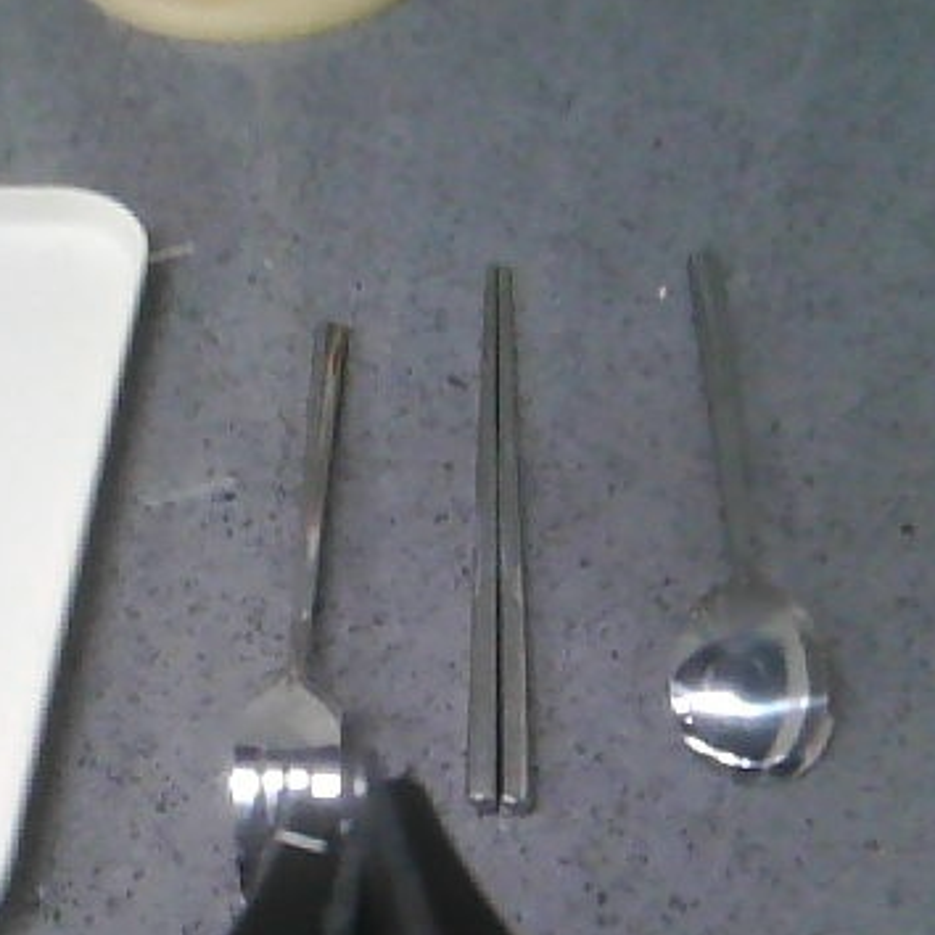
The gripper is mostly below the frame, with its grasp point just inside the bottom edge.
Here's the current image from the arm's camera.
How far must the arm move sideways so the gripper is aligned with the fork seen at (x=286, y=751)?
17 mm left

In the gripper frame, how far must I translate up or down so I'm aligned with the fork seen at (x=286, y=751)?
80 mm down

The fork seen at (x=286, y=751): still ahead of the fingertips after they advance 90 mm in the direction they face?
yes

